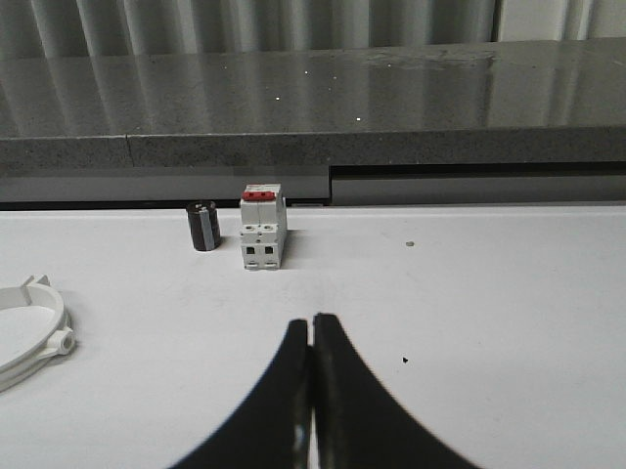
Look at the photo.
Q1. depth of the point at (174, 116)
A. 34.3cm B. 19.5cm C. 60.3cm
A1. C

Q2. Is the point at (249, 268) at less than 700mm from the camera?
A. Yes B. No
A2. A

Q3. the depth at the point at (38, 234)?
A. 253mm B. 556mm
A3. B

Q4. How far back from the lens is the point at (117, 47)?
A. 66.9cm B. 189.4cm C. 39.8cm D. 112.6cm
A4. D

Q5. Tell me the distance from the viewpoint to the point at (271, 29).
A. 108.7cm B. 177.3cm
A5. A

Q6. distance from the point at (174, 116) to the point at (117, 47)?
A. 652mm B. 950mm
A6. A

